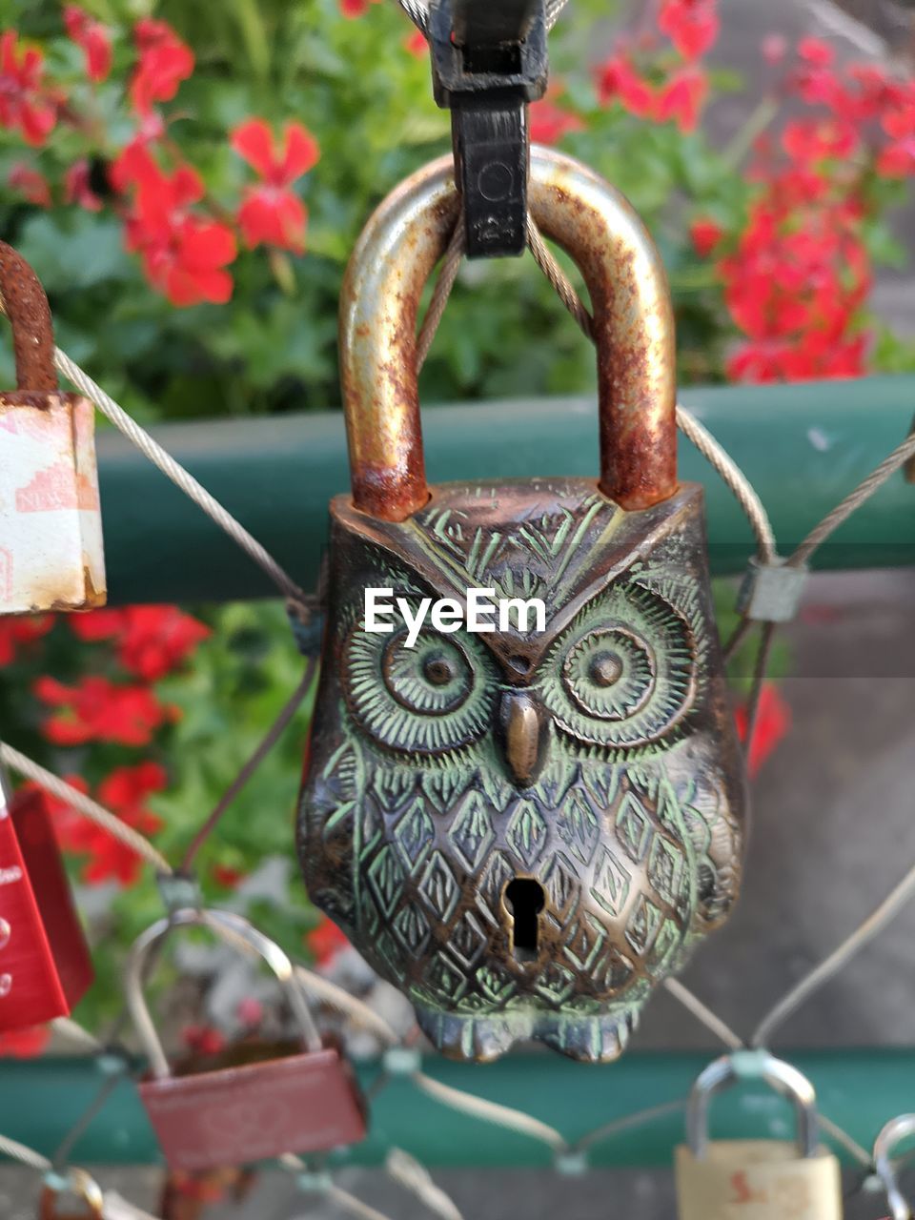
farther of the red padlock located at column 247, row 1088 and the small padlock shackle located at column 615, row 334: the red padlock
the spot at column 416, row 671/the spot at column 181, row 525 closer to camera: the spot at column 416, row 671
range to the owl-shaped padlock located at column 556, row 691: 20 centimeters
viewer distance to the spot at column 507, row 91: 17 centimeters
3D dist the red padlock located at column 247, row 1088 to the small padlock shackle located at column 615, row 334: 15 centimeters
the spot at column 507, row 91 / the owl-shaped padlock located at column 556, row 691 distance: 7 centimeters
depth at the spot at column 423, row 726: 20 centimeters
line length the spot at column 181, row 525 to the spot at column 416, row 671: 7 centimeters
